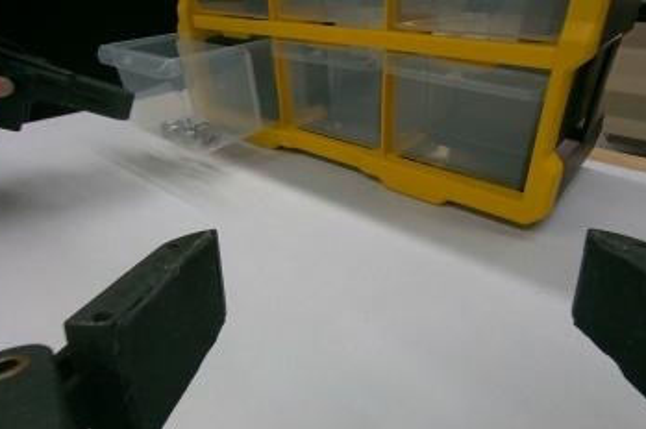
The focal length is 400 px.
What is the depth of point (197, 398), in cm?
17.4
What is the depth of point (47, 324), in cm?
21.0
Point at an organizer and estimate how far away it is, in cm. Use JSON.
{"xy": [437, 93], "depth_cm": 28.5}
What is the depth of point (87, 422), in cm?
6.1
